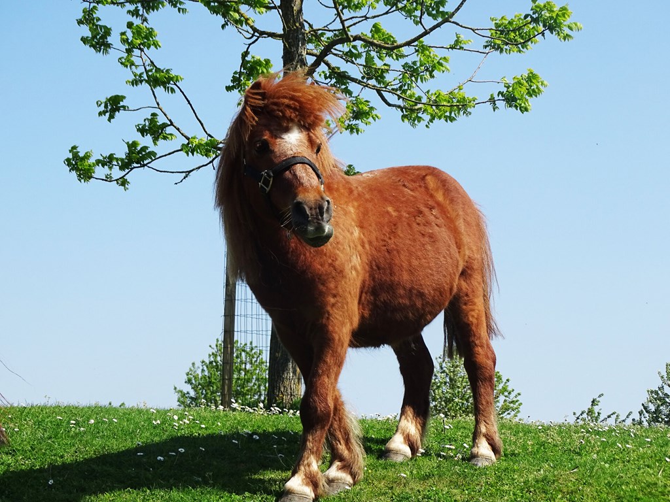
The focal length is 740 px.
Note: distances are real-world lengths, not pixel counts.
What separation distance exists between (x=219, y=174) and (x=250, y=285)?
3.30 ft

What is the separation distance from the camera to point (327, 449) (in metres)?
7.95

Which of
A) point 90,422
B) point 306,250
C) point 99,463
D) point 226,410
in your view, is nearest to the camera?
point 306,250

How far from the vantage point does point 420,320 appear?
296 inches

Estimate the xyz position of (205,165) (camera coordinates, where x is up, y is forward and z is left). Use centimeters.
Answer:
(157, 1352, 239)

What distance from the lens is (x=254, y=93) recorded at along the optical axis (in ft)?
20.4

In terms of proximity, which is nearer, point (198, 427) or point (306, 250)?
point (306, 250)

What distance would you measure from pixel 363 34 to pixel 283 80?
8007 millimetres

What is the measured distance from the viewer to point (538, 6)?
13.2 m

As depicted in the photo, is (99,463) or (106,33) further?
(106,33)

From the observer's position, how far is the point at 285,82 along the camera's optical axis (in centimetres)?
625

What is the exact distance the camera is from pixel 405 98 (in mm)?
13578

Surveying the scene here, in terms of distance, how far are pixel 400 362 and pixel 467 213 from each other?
1939 mm

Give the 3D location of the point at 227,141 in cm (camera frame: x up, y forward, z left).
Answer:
(95, 638, 93)

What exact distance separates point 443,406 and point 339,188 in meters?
7.62

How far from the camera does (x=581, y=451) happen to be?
27.2 feet

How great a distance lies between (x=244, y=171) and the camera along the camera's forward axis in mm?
6180

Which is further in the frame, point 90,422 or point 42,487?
point 90,422

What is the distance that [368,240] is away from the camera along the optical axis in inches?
274

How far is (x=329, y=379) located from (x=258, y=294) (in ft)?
3.15

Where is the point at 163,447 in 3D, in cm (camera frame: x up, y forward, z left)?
(-216, 807, 189)

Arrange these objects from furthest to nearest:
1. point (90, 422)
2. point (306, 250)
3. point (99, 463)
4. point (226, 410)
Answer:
1. point (226, 410)
2. point (90, 422)
3. point (99, 463)
4. point (306, 250)

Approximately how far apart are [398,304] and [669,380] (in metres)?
9.27
